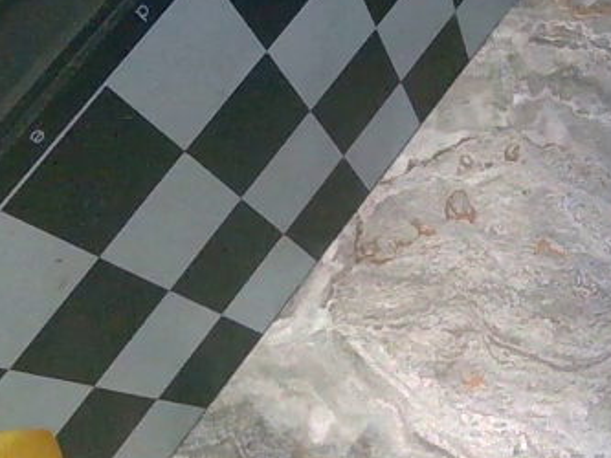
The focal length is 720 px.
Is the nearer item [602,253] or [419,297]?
[602,253]

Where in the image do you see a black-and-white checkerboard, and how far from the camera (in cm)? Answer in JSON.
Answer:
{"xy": [177, 123], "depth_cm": 21.4}

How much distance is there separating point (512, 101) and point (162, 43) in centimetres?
18.4

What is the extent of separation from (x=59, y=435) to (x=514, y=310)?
0.174 m

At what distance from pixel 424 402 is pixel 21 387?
0.149m

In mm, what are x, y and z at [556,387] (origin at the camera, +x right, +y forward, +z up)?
(99, 275, -63)

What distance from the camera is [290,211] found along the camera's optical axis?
0.286 metres

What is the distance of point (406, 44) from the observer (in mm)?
284

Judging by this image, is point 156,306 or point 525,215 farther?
point 525,215

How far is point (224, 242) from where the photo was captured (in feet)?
0.872

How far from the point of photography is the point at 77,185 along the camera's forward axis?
0.656 feet

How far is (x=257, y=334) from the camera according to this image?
0.322m

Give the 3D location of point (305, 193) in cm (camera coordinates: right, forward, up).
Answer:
(0.1, 28.8, 1.4)

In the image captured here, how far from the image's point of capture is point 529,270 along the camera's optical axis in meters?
0.294

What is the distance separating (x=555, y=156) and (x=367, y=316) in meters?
0.108

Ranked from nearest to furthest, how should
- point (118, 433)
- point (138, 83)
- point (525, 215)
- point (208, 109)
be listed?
1. point (138, 83)
2. point (208, 109)
3. point (118, 433)
4. point (525, 215)

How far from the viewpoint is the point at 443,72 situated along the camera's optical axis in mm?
320

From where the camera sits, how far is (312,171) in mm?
284
